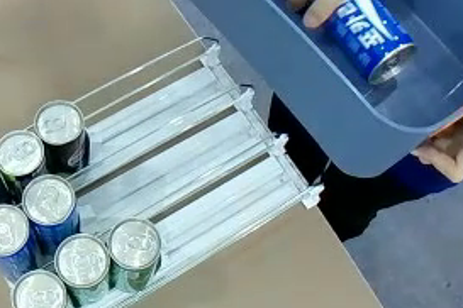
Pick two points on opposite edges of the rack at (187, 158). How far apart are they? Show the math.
Actual span ≈ 26.1 cm
Edges: (76, 100), (184, 272)
Span in pixels = √((184 − 76)² + (272 − 100)²) = 203 px
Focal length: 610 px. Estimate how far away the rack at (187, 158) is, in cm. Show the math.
Distance from the camera = focal length × actual span / span in pixels = 610 × 26.1 / 203 = 78.4 cm
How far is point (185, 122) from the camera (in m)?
0.770
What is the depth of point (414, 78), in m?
0.550
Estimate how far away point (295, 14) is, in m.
0.560
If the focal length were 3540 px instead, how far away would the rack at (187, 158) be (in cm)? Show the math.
Distance from the camera = focal length × actual span / span in pixels = 3540 × 26.1 / 203 = 455.1 cm
